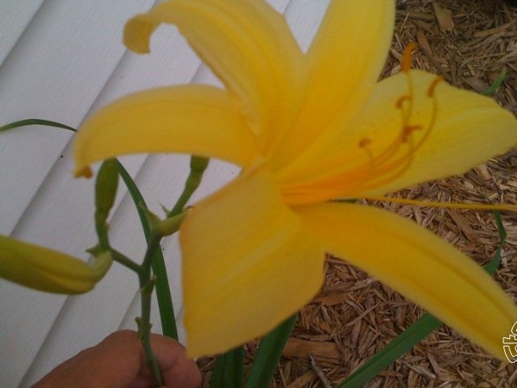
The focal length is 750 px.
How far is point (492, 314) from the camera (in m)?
0.189
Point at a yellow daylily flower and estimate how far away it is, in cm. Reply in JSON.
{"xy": [307, 160], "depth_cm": 20.5}
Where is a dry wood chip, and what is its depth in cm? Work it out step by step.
Location: (312, 349)
Edge pixels: (285, 347), (340, 353)
Size in pixels = √((340 − 285)² + (353 − 347)²) = 55 px
Physical size ≈ 3.4 cm
Depth = focal length × physical size ÷ size in pixels = 750 × 3.4 ÷ 55 = 46.4 cm
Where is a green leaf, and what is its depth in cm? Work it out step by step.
Location: (156, 259)
Edge pixels: (116, 160), (176, 339)
Size in pixels = √((176 − 116)² + (339 − 160)²) = 189 px
Physical size ≈ 7.5 cm
Depth = focal length × physical size ÷ size in pixels = 750 × 7.5 ÷ 189 = 29.8 cm
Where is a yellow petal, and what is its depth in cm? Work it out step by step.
Location: (383, 131)
Edge pixels: (279, 179), (507, 111)
Size in pixels = √((507 − 279)² + (179 − 111)²) = 238 px
Physical size ≈ 6.7 cm
Depth = focal length × physical size ÷ size in pixels = 750 × 6.7 ÷ 238 = 21.1 cm
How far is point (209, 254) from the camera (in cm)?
16.6
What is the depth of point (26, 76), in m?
0.304
